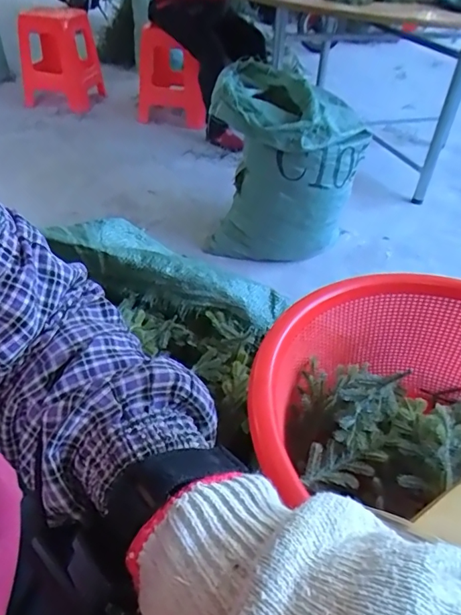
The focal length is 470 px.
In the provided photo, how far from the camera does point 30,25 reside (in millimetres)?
2351

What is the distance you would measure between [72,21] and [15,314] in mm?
2618

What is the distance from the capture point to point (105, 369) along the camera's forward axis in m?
0.268

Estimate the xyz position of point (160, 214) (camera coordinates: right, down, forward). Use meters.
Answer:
(-0.277, -0.367, 1.869)

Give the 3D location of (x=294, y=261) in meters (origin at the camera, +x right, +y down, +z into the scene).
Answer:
(0.211, -0.152, 1.562)

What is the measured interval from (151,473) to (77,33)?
2686 millimetres

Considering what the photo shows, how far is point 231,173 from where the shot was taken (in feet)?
6.340

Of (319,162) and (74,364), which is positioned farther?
(319,162)

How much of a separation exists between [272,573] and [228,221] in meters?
1.505

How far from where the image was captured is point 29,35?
7.597ft

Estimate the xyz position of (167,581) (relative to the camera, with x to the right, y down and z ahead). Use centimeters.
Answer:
(-2.3, 10.1, 17.5)

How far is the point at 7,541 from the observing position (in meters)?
0.339

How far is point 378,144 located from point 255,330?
56.05 inches

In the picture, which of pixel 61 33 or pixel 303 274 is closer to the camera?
pixel 303 274

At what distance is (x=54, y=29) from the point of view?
2.349 m

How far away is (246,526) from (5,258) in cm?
18.6

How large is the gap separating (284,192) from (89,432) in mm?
1216

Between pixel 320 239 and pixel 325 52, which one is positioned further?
pixel 325 52

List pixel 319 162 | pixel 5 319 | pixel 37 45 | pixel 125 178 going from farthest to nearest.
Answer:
pixel 37 45, pixel 125 178, pixel 319 162, pixel 5 319

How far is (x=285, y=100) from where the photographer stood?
1264mm

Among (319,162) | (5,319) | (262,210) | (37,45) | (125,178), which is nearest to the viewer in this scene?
(5,319)

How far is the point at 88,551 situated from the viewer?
0.646 feet

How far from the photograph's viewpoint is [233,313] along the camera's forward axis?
2.321 feet
